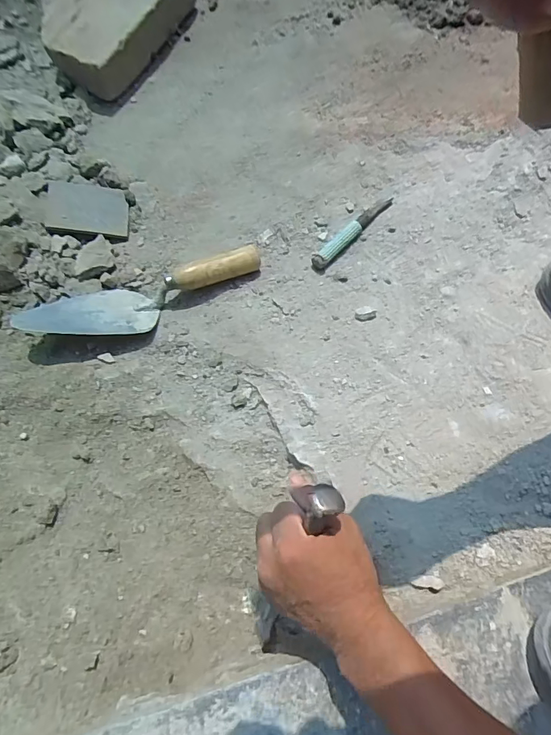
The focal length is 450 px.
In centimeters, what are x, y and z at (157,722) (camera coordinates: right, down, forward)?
(-9.4, 28.2, 35.6)

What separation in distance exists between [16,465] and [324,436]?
14.16 inches

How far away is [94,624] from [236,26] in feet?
3.448

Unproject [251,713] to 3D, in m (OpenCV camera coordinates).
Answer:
(-0.019, 0.278, 0.360)

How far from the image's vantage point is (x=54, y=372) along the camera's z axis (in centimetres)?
54.7

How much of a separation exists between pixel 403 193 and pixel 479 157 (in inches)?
5.45

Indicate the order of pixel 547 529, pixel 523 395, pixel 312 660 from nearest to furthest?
pixel 312 660 < pixel 547 529 < pixel 523 395

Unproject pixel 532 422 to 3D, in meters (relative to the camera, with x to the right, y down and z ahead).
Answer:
(0.290, 0.062, 0.504)

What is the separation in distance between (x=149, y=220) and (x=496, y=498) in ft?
1.974

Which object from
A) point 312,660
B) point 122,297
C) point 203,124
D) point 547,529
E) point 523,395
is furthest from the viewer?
point 203,124

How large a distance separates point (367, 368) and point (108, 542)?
0.360 metres

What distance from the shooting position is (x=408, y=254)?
0.616 metres

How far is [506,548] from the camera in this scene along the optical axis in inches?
17.56

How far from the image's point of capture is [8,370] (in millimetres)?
551

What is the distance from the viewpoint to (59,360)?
55.6 centimetres

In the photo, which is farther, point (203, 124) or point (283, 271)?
point (203, 124)

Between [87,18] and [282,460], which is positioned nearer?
[282,460]

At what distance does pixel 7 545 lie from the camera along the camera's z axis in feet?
1.629

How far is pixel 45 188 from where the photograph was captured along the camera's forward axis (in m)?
0.673

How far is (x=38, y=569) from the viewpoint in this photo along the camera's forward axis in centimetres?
48.9

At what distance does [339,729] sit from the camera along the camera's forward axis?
0.359 metres

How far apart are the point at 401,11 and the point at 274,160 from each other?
46.4 cm

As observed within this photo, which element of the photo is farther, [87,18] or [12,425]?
[87,18]
